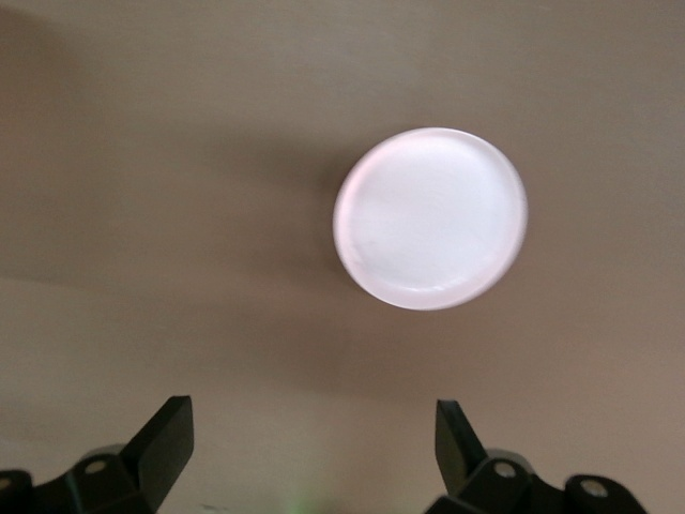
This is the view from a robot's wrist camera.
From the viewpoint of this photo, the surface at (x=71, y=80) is 37.3 cm away.
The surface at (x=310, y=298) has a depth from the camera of 45.7 cm.
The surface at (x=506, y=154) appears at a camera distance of 40.2 cm.
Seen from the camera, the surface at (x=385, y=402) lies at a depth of 51.1 cm.
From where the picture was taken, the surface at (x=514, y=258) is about 44.2 cm away.
